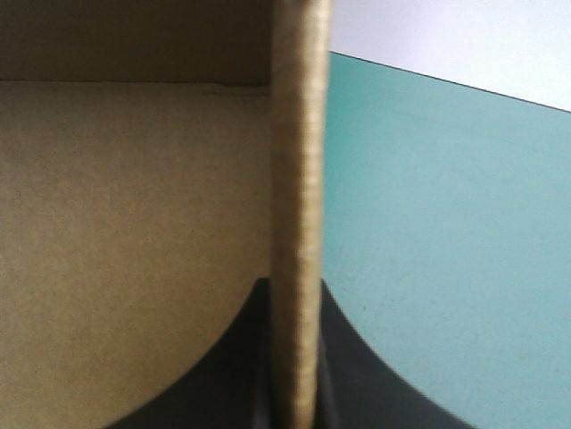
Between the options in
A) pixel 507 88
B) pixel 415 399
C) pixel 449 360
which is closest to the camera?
pixel 415 399

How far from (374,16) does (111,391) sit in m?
0.448

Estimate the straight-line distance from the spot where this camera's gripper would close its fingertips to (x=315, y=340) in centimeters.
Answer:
5.0

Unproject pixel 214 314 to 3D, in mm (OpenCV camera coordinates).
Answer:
(-29, 50, 184)

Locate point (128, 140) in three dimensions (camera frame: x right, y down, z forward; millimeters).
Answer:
(-64, -22, 180)

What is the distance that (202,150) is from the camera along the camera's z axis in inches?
7.12

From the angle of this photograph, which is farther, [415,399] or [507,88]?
[507,88]

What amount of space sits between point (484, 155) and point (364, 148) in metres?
0.108

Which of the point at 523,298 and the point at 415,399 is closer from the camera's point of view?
the point at 415,399

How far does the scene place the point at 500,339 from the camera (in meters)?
0.341

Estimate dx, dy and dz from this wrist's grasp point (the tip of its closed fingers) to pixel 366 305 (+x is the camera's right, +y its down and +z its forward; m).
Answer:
(0.065, 0.058, 0.236)

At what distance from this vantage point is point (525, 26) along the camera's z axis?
0.460 metres

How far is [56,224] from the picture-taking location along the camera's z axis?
0.182m

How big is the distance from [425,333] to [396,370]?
36mm

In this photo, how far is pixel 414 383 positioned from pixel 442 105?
25.6 centimetres

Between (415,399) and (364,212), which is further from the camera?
(364,212)

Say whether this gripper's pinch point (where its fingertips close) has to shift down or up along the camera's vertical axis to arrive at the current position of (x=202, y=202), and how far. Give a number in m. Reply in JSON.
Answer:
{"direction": "up", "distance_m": 0.029}

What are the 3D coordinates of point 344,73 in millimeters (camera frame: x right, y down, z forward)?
(62, -124, 456)

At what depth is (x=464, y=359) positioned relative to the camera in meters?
0.337

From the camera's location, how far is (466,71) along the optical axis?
17.61 inches

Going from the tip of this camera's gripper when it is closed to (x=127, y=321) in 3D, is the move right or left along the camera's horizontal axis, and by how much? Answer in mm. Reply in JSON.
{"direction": "left", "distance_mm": 67}

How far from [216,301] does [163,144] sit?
0.068m

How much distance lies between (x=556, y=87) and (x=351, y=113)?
0.194 metres

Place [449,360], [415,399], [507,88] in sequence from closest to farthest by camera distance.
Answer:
[415,399]
[449,360]
[507,88]

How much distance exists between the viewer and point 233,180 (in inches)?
7.15

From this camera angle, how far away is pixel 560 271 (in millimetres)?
360

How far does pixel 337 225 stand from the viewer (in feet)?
1.277
